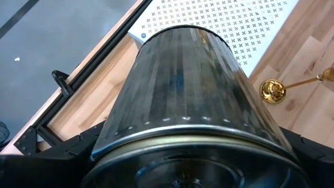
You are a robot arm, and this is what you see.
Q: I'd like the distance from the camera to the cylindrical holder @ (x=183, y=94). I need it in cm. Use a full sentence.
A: The depth of the cylindrical holder @ (x=183, y=94) is 7 centimeters.
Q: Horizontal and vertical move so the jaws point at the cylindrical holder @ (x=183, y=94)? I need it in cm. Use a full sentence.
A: Aiming the tool tip at the cylindrical holder @ (x=183, y=94) without moving forward requires 0 centimeters left and 3 centimeters up.
